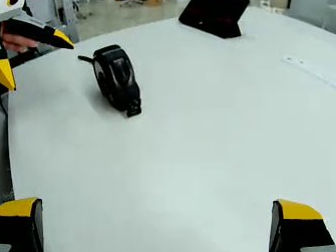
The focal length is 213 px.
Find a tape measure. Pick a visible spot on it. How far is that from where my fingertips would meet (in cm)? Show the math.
Where the fingertips would meet: at (163, 194), depth ≈ 12.5 cm
Tape measure: at (117, 76), depth ≈ 29.0 cm
Ahead = object depth − fingertip depth = 29.0 − 12.5 = 16.5 cm
Right of the fingertips ≈ -5.8 cm
Down from the fingertips ≈ -8.9 cm
Total distance = √(ahead² + right² + down²) = √(16.5² + (-5.8)² + (-8.9)²) = 19.6 cm
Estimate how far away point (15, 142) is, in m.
0.26
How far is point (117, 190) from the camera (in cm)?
20.4
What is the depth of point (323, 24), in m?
0.81
